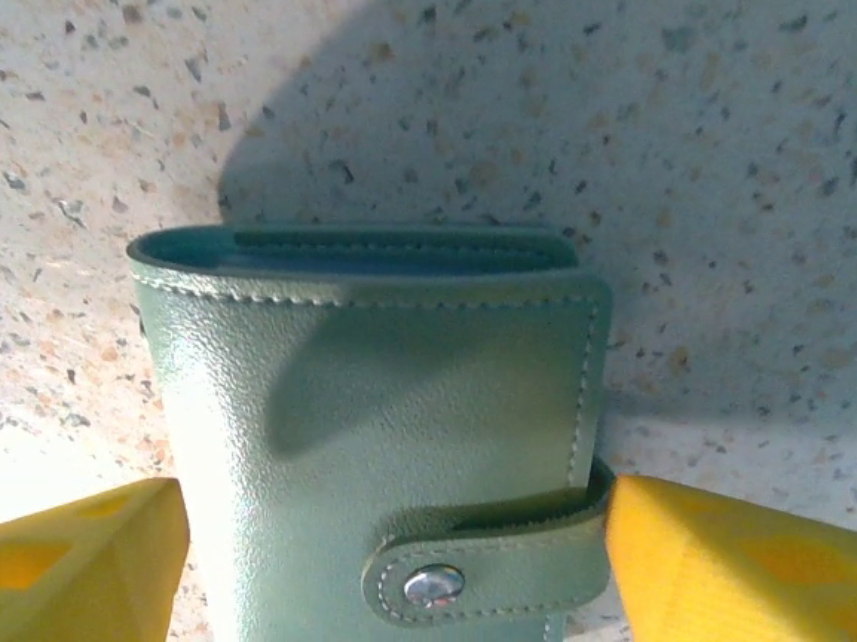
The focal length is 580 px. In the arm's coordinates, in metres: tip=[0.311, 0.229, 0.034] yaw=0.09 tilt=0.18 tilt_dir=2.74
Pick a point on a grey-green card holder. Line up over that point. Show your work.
Grey-green card holder: at (372, 421)
Spot straight below the gripper: (395, 507)
Error right in the picture ~ -0.003 m
Error up in the picture ~ 0.016 m
Picture right, in the arm's axes = (cos(yaw), sin(yaw)) = (cos(0.09), sin(0.09)) = (0.996, 0.090)
Picture up, in the arm's axes = (-sin(yaw), cos(yaw)) = (-0.090, 0.996)
Move = error right * picture right + error up * picture up = -0.003 * (0.996, 0.090) + 0.016 * (-0.090, 0.996) = (-0.004, 0.016) m
New position = tip + move = (0.311, 0.229) + (-0.004, 0.016) = (0.307, 0.245) m
Length of the move = sqrt((-0.004)**2 + 0.016**2) = 0.016 m
Lined up to begin with (within 0.02 m)? 0.016 < 0.02, so yes
